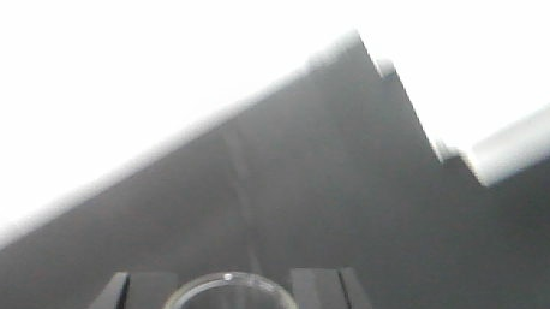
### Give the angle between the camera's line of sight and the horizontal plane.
30 deg

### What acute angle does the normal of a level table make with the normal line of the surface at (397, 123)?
0 deg

